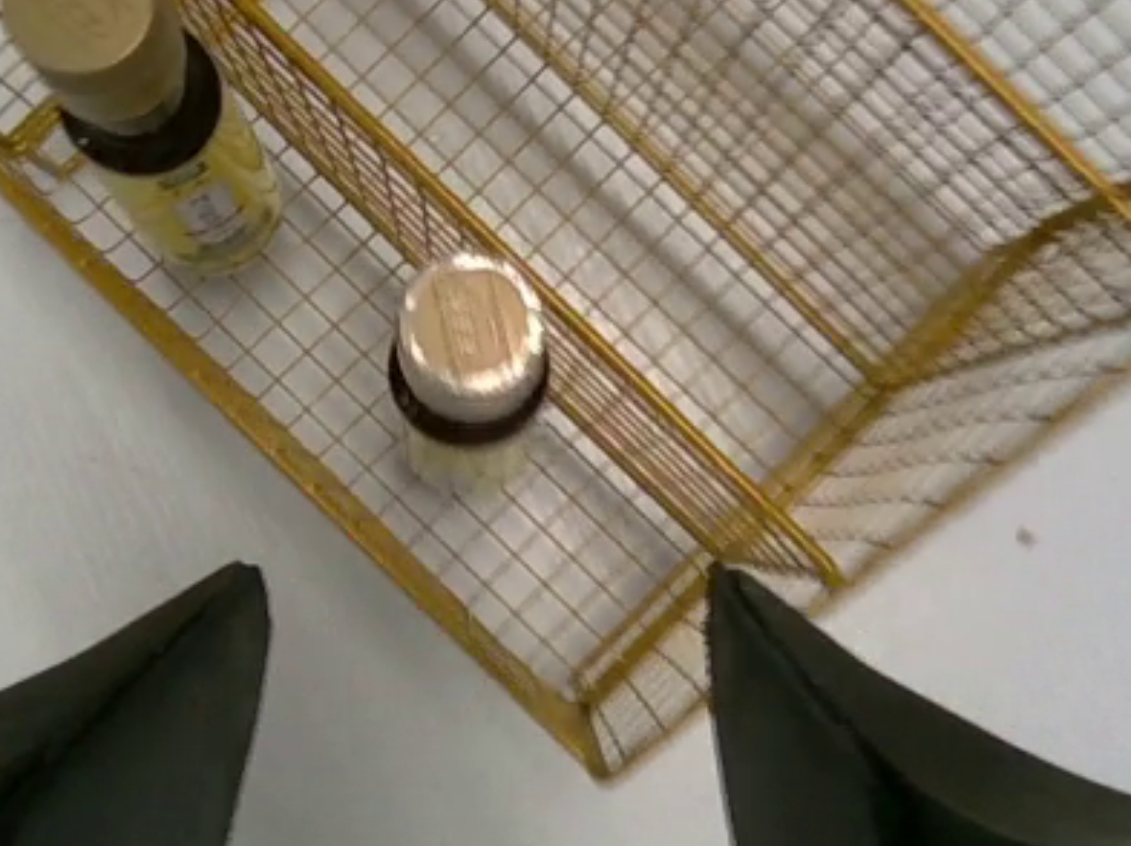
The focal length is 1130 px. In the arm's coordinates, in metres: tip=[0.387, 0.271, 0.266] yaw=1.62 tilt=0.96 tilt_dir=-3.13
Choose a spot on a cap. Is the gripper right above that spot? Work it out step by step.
Cap: pixel (87, 15)
Spot straight below the gripper: (476, 562)
Error right in the picture ≈ -0.074 m
Error up in the picture ≈ 0.102 m
Picture right, in the arm's axes = (cos(yaw), sin(yaw)) = (cos(1.62), sin(1.62)) = (-0.049, 0.999)
Picture up, in the arm's axes = (-sin(yaw), cos(yaw)) = (-0.999, -0.049)
Move = error right × picture right + error up × picture up = -0.074 × (-0.049, 0.999) + 0.102 × (-0.999, -0.049) = (-0.098, -0.079) m
New position = tip + move = (0.387, 0.271) + (-0.098, -0.079) = (0.289, 0.192) m
Distance to move = √((-0.098)² + (-0.079)²) = 0.126 m
Lined up (within 0.02 m)? 0.126 ≥ 0.02, so no
